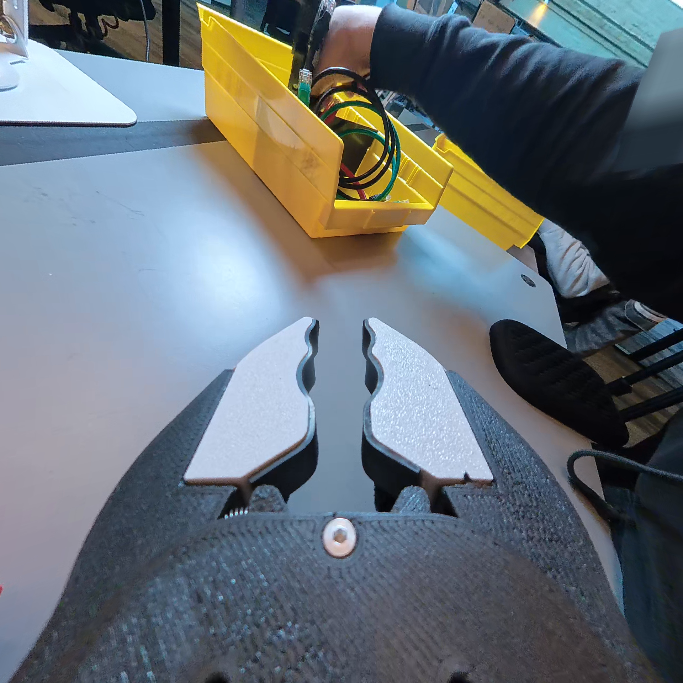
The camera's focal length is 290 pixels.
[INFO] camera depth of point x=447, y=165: 36.5 centimeters
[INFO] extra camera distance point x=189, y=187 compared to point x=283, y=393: 20.1 centimeters
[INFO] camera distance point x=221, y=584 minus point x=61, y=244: -14.7 centimeters
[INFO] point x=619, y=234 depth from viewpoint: 28.1 centimeters
